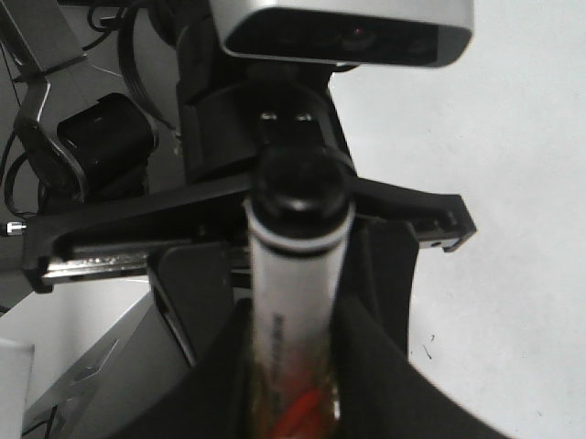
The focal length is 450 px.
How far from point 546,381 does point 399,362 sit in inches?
8.67

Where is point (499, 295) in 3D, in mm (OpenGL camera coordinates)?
(129, -55, -287)

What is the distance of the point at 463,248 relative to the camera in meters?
0.316

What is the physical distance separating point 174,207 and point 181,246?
0.012 m

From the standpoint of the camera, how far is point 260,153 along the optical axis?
144 millimetres

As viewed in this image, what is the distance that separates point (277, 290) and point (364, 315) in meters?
0.028

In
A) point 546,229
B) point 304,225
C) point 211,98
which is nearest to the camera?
point 304,225

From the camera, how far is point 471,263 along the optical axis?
1.009 ft

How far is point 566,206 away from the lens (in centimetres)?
29.0

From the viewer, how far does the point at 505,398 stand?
10.18 inches

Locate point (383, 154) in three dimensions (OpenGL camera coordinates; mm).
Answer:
(78, 50, -402)

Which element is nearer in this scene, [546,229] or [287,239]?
[287,239]

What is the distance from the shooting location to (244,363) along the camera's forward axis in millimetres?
83

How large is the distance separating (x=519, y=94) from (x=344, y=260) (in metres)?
0.276

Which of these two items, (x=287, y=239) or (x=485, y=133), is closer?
(x=287, y=239)

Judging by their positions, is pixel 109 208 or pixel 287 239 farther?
pixel 109 208

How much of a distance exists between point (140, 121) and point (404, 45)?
0.325m

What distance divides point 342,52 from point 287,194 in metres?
0.064

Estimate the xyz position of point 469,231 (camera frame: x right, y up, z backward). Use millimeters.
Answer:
(66, -8, -171)

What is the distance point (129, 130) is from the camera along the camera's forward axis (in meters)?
0.388

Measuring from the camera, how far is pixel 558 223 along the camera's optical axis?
0.944ft

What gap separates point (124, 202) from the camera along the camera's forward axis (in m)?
0.135

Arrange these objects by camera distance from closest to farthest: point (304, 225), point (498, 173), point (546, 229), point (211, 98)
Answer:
1. point (304, 225)
2. point (211, 98)
3. point (546, 229)
4. point (498, 173)
